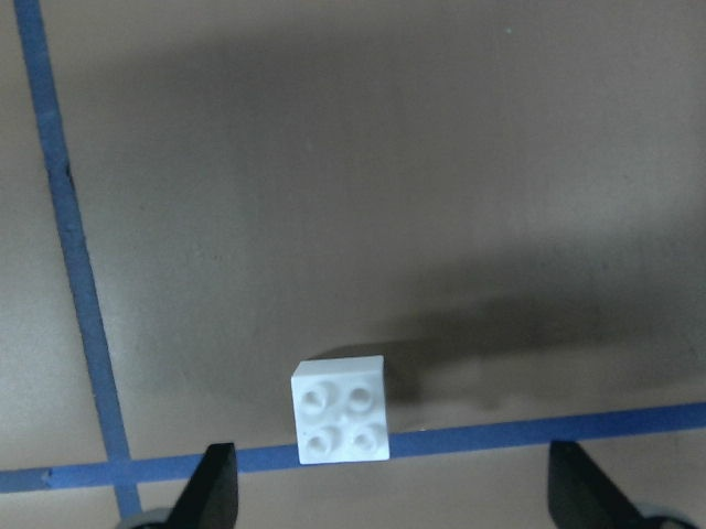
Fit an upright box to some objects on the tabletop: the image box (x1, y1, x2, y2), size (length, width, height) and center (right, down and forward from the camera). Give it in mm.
- white toy brick: [291, 356, 389, 464], [31, 30, 25], [-3, 49, 180] mm

